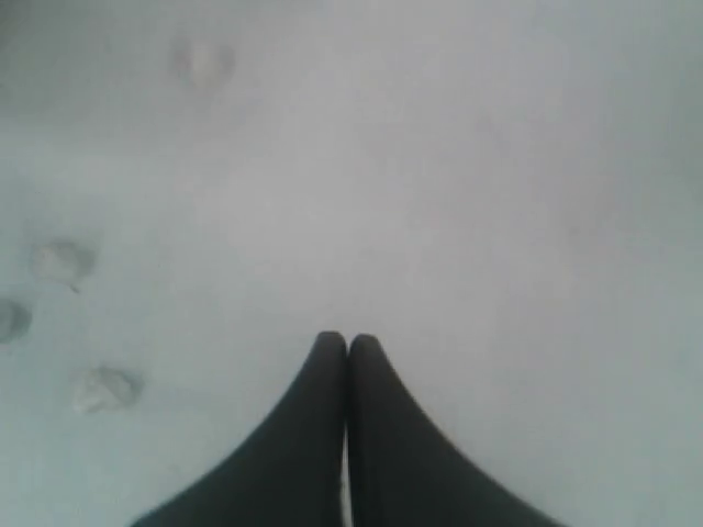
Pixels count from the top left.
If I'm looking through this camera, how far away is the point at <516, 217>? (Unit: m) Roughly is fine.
approx. 0.27 metres
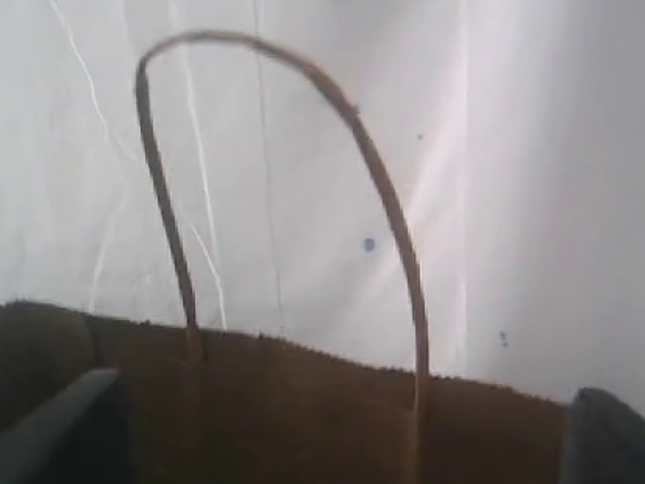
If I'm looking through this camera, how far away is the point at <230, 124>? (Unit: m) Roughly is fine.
approx. 0.57 metres
